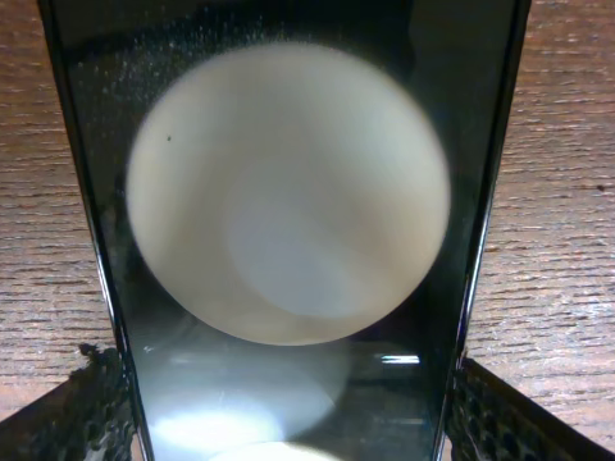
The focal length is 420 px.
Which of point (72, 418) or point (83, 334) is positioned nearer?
point (72, 418)

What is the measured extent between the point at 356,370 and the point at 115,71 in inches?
2.90

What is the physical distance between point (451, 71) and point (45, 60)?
0.069 m

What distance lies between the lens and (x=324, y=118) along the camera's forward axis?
0.066m

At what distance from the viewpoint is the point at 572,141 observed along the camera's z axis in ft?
0.258

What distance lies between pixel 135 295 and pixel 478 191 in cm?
6.9

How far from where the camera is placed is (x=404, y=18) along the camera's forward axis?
63 mm

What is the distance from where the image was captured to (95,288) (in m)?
0.090

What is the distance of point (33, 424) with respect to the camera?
0.061 metres

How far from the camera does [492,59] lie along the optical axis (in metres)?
0.068

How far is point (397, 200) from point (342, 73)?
0.023 meters

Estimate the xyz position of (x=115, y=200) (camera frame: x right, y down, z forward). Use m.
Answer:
(-0.034, -0.005, 0.074)

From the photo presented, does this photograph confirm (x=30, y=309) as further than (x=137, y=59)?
Yes

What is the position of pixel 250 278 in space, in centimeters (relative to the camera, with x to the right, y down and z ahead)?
(-1.1, 0.9, 7.8)

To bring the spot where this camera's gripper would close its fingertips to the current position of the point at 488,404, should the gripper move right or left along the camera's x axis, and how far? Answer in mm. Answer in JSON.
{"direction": "right", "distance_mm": 37}

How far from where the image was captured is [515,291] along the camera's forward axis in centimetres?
9.0

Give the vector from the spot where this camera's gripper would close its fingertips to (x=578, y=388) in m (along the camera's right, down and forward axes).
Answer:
(0.068, 0.004, 0.005)

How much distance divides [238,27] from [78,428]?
71mm

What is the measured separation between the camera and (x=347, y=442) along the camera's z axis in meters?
0.099

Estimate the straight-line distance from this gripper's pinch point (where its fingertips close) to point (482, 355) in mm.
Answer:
44

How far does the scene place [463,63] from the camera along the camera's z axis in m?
0.067

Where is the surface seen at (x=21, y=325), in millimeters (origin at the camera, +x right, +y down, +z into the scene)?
(-66, 22, 94)

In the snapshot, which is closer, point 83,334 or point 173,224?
point 173,224
